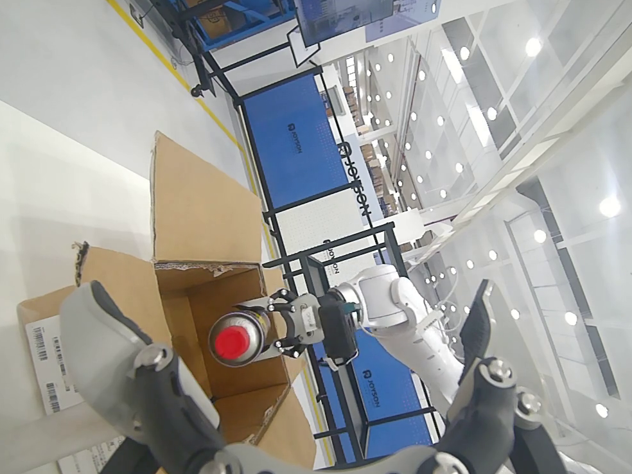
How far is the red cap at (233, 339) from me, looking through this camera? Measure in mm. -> Approximately 324 mm.
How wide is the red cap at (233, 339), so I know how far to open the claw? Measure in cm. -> Approximately 3.7 cm.
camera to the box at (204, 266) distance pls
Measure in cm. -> Approximately 37.4 cm.
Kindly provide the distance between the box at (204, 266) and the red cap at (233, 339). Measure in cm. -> Approximately 10.6 cm.
